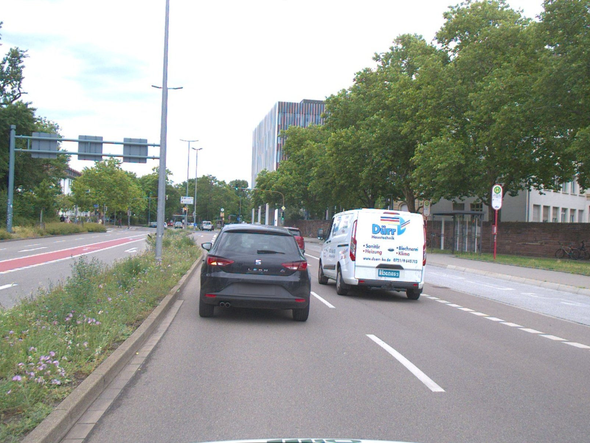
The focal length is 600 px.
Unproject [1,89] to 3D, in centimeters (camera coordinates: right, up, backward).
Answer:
(-2700, 1155, -5418)

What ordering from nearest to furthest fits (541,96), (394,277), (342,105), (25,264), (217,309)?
(217,309) < (394,277) < (25,264) < (541,96) < (342,105)

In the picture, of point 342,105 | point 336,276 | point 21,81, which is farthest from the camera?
point 21,81

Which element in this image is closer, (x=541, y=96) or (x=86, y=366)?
(x=86, y=366)

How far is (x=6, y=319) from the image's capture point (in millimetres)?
7562

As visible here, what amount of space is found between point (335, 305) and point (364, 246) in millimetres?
1814

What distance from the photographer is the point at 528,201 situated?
57.9 meters

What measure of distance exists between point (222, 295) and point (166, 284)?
14.7 feet

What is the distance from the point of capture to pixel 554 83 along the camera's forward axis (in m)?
35.1

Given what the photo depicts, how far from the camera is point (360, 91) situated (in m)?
56.5

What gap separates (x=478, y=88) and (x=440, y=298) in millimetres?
29215

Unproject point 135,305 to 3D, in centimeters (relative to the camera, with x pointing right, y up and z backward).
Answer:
(-236, -118, -875)

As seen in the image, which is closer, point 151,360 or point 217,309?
point 151,360

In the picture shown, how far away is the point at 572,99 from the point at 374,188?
26.3m

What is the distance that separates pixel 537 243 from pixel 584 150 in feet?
37.6

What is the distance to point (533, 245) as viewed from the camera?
137 feet

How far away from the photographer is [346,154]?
49.9 m

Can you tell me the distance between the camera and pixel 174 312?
9.57 m

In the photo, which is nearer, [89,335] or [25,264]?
[89,335]

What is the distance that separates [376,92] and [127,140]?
21397mm

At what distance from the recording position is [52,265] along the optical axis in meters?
20.4

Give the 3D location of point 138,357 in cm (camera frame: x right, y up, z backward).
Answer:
(-175, -145, -663)

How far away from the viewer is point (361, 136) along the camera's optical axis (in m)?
48.5
